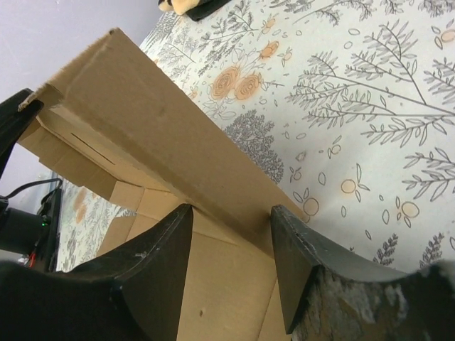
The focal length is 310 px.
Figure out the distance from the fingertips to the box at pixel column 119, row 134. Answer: 6.6 cm
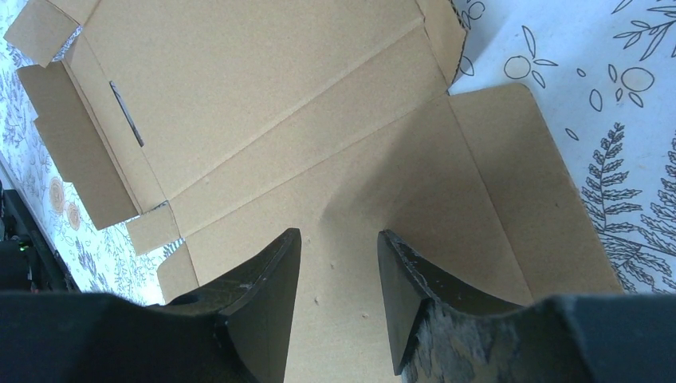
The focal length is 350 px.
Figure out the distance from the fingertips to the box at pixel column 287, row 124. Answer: 6.5 cm
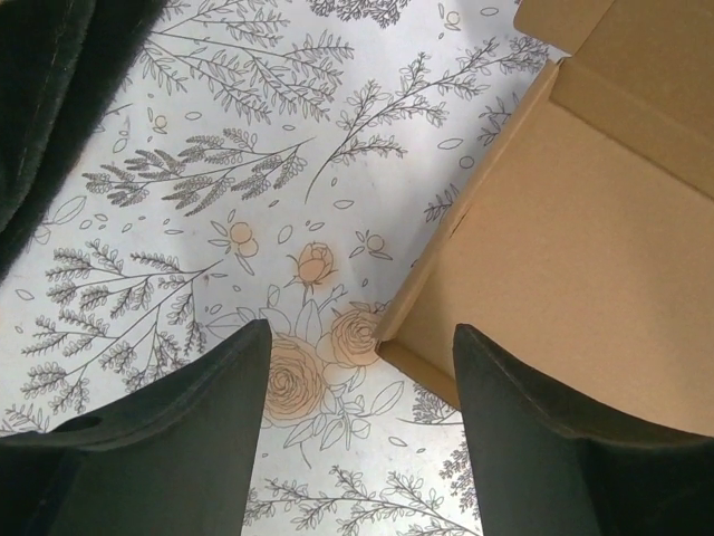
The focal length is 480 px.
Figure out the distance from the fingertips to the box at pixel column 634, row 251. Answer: 13.7 cm
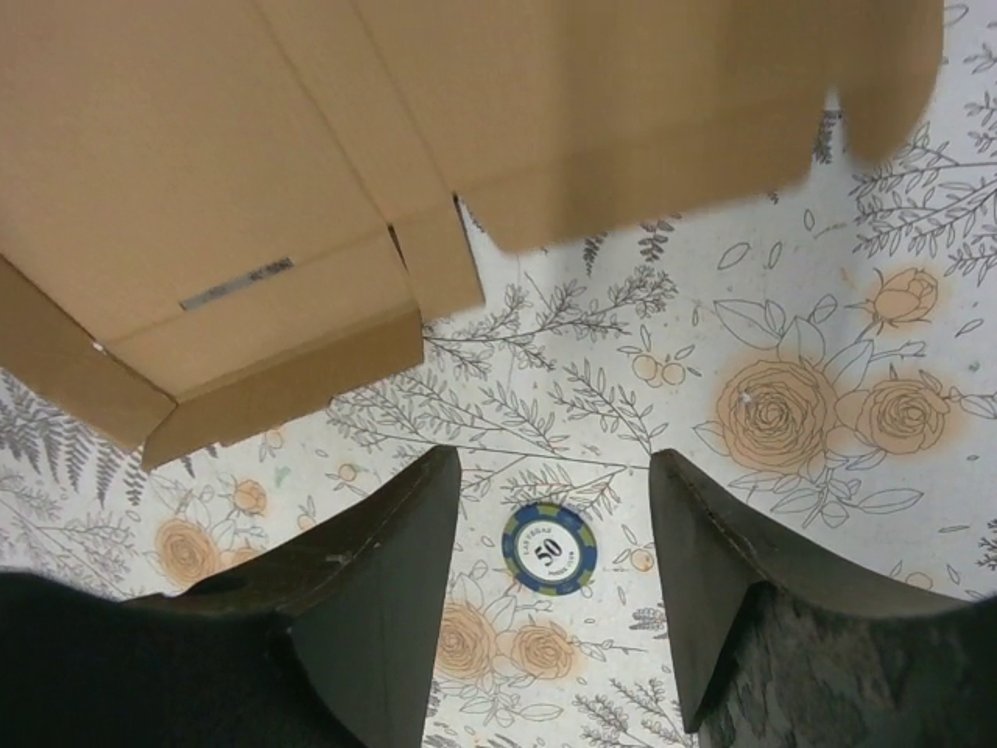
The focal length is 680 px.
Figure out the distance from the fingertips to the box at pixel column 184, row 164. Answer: 17.7 cm
